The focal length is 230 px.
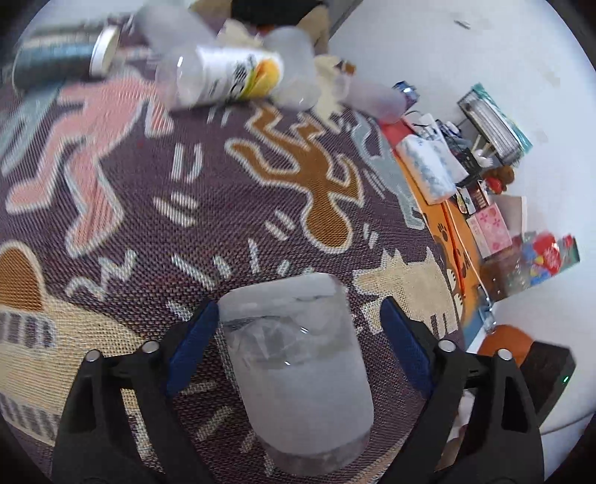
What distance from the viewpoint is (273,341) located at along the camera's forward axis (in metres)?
0.120

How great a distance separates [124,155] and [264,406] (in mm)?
200

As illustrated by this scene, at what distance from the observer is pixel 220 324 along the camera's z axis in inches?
5.04

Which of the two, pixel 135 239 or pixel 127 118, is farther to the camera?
pixel 127 118

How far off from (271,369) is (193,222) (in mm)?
107

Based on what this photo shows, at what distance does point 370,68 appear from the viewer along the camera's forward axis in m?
1.009

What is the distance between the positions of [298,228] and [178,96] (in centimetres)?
16.6

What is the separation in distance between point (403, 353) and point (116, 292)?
154 millimetres

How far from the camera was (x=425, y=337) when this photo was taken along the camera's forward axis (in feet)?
0.249

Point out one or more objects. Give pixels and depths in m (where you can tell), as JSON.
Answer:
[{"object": "frosted clear plastic cup", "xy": [298, 357]}, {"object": "patterned woven cloth", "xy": [208, 208], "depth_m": 0.155}]

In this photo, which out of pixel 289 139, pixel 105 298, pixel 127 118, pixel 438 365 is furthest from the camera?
pixel 289 139

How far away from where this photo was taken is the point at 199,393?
10.2 centimetres

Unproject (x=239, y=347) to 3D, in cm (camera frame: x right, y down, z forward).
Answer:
(-3.4, 6.3, 11.9)

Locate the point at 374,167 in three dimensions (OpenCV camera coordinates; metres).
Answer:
(0.112, -0.104, 0.312)

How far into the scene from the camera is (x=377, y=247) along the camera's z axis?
236mm

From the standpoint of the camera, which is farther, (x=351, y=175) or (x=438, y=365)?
(x=351, y=175)

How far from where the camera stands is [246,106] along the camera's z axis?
22.6 centimetres

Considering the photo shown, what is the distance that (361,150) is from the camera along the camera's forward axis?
31.6cm
